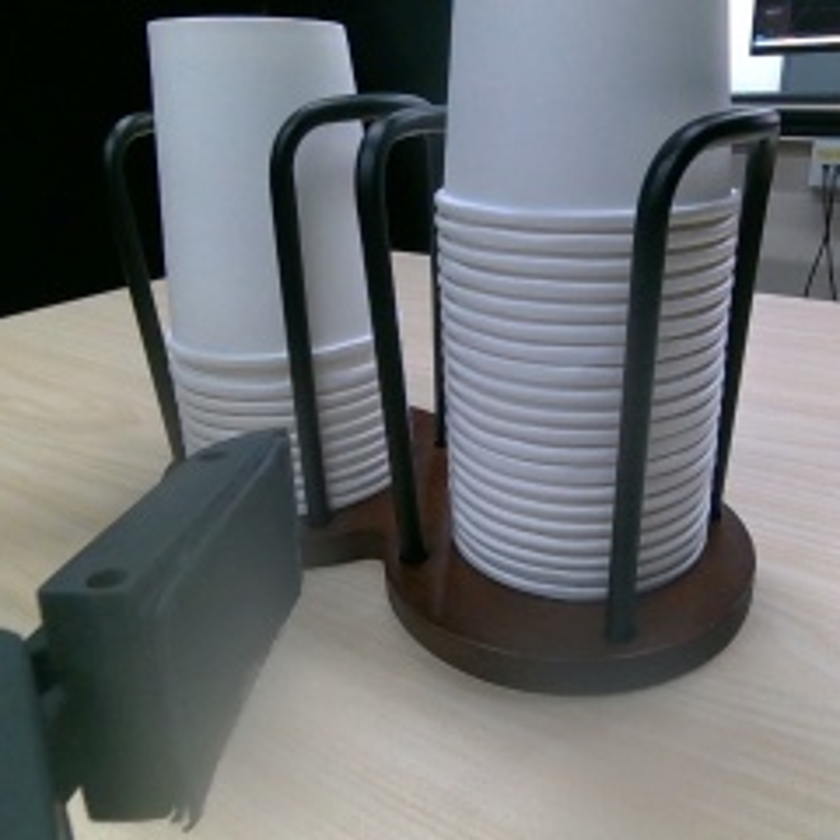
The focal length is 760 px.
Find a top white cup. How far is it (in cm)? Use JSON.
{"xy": [582, 78], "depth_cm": 15.1}
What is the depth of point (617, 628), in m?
0.18
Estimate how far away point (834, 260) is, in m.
1.53
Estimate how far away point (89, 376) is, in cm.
39.1
